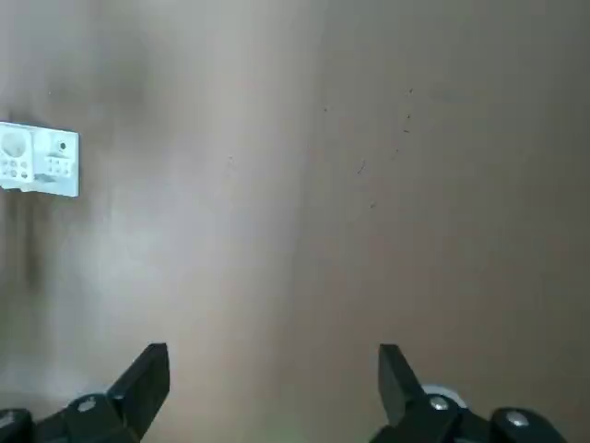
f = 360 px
Now find how far the surface at x=512, y=103 is from the surface at x=90, y=176. In inches, please. Just the number.
25.0

Measure the straight-line distance from the surface at x=24, y=45 to the surface at x=160, y=330. In inches, please. Just the number.
19.0

Guess how far the surface at x=24, y=45 is from the lens. In inches, please. Just the number.
20.5

The surface at x=90, y=176 is how far from the camera, in inches? Just the number.
21.9

